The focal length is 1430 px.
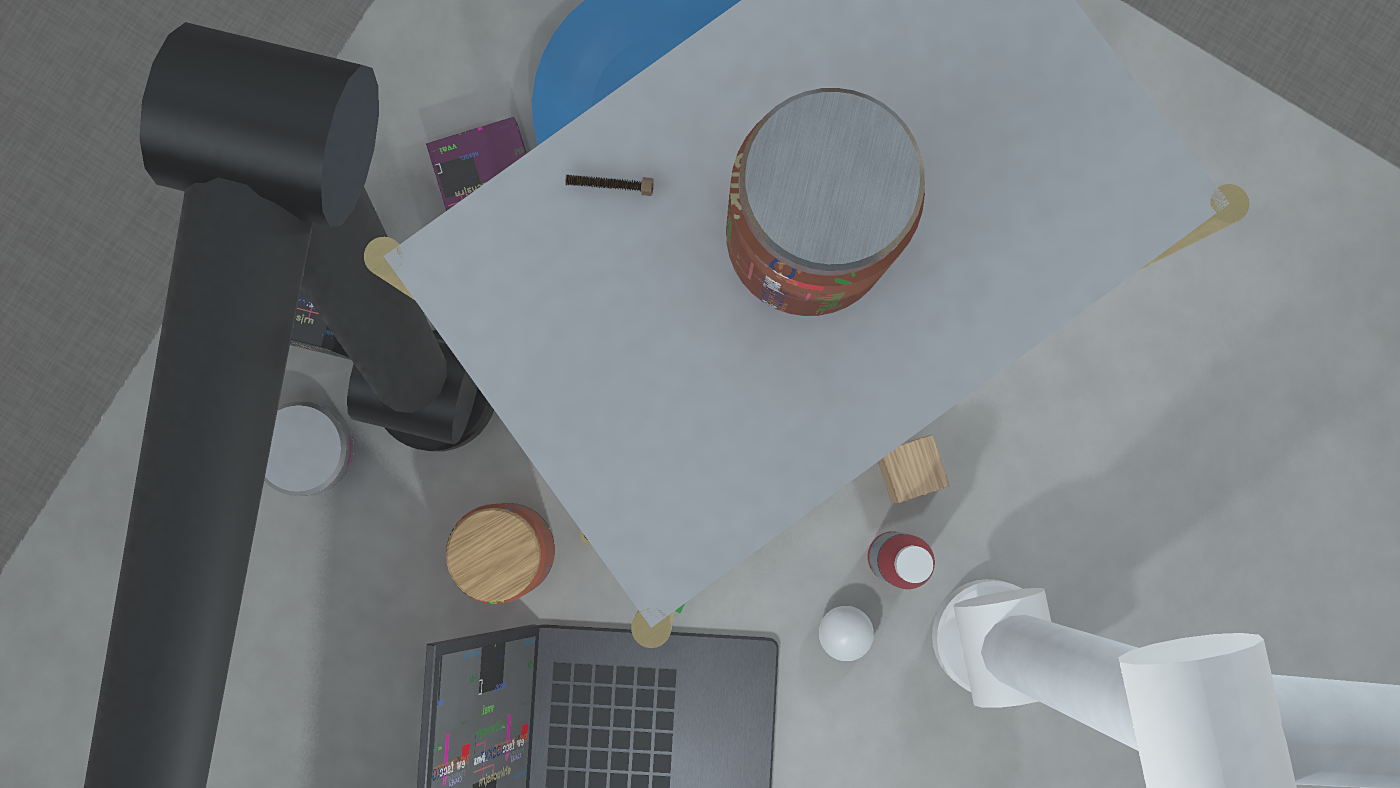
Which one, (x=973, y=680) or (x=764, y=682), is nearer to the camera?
(x=973, y=680)

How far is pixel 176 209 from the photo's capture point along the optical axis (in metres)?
2.153

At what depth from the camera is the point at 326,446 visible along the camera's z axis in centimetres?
127.9

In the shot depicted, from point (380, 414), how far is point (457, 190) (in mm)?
239

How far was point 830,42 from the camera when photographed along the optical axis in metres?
0.615

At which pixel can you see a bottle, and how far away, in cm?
(901, 559), 117.1 cm

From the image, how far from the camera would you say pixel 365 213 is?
32.24 inches

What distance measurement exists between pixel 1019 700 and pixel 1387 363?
48.8 cm

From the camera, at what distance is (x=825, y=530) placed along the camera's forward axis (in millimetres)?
1309

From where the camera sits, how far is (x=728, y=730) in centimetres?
128.5

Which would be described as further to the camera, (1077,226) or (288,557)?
(288,557)

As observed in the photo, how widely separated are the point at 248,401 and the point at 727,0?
74.5 centimetres

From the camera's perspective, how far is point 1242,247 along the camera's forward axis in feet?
4.349

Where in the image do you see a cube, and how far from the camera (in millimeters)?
[913,470], 1264 millimeters

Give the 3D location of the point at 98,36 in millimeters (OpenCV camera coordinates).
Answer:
(-913, -543, 2170)

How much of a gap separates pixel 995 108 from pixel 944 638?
2.436 ft

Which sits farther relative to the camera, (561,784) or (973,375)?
(561,784)

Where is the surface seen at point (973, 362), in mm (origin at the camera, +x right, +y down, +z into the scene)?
(116, -13, 606)

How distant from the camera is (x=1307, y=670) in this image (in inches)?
51.18
